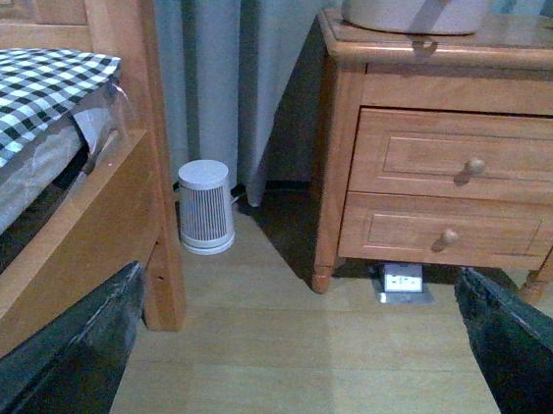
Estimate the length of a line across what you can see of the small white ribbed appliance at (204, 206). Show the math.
Physical span ≈ 22.0 cm
Edges: (200, 160), (209, 254)
Apparent span = sqrt((209 - 200)^2 + (254 - 160)^2) = 94 px
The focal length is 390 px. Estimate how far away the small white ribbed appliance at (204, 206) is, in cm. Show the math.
Depth = focal length * physical span / apparent span = 390 * 22.0 / 94 = 91.3 cm
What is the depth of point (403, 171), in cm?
63.3
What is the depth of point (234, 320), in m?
0.760
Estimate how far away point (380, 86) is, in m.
0.562
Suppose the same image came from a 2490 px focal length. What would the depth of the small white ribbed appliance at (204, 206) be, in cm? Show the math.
Depth = focal length * physical span / apparent span = 2490 * 22.0 / 94 = 582.8 cm
